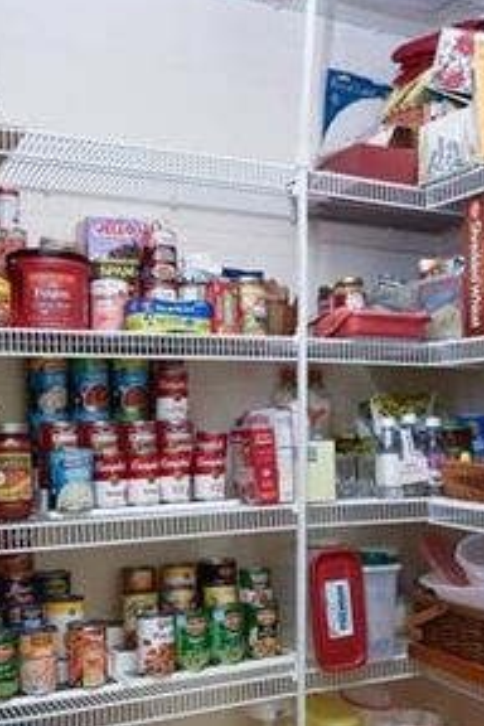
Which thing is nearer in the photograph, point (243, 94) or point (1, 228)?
point (1, 228)

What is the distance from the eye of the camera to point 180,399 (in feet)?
5.42

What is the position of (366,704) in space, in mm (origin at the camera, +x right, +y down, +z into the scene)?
(327, 905, 1916)

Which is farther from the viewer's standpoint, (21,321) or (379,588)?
(379,588)

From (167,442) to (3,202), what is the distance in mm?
581

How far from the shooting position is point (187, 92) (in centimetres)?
191

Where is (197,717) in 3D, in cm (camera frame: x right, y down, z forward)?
(-11, 89, 181)

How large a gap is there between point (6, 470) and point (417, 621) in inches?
40.6

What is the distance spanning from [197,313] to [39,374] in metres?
0.35

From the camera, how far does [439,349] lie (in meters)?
1.76

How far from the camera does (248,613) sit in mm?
1668

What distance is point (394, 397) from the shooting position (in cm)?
192

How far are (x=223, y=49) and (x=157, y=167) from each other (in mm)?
436

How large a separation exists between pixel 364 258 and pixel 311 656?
106 cm

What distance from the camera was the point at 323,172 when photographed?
5.78ft

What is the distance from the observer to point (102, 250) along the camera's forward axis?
63.0 inches

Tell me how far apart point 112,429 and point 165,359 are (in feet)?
0.64

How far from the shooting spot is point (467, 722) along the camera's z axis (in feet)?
6.45

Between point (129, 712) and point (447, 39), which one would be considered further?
point (447, 39)

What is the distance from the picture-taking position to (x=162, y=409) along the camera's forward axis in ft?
5.40

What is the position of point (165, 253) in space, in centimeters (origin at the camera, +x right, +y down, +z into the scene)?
(-16, -22, 161)
